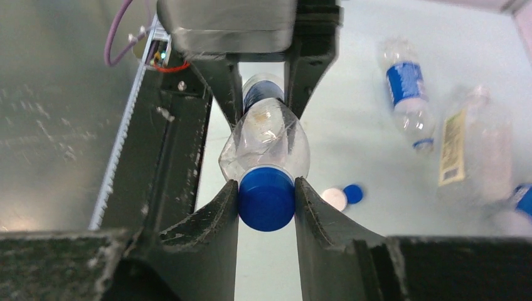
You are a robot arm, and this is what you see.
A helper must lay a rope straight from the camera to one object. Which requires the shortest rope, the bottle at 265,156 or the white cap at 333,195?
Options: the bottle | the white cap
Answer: the bottle
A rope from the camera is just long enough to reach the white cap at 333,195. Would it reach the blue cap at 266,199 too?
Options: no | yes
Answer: yes
